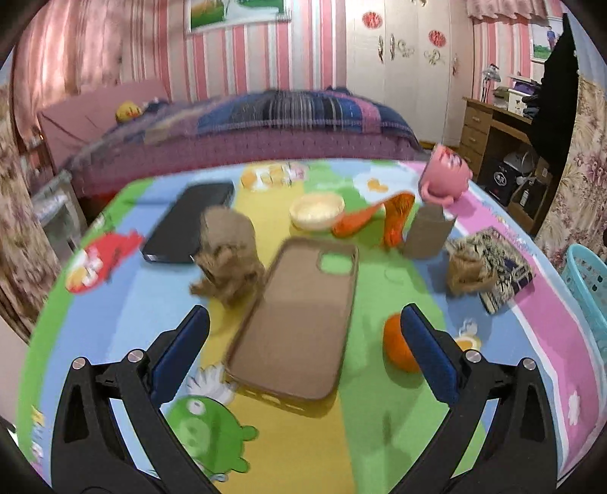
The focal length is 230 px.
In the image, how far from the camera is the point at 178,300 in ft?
0.601

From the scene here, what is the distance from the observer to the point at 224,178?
357mm

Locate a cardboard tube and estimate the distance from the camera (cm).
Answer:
(429, 232), 19.3 cm

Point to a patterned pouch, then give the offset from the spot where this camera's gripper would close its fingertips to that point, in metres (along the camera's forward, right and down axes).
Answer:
[501, 266], offset (0.050, 0.209, -0.009)

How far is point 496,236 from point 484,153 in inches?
74.96

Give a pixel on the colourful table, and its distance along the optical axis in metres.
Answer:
(114, 304), 0.172 metres

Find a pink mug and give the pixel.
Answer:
(446, 179)

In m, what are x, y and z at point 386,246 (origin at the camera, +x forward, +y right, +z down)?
(0.235, 0.086, 0.005)

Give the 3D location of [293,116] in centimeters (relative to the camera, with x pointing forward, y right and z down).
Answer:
(91.8, -4.2, -54.5)

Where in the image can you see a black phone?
[190, 222]

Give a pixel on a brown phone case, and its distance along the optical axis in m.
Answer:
(300, 315), 0.173 m

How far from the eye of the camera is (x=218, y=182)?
1.059ft

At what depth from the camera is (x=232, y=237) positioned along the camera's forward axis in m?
0.186

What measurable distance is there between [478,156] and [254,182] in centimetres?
208.8

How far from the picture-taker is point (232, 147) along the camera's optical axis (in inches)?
38.03

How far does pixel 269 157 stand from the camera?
1.005 m

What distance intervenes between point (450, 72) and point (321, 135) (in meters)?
2.216

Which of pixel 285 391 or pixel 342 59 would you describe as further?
pixel 342 59

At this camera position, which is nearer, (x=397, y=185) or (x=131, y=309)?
(x=131, y=309)

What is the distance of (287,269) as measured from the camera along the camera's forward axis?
8.31 inches

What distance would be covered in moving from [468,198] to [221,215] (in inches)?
14.57

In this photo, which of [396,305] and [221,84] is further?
[221,84]

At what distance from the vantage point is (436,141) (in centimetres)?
221.9
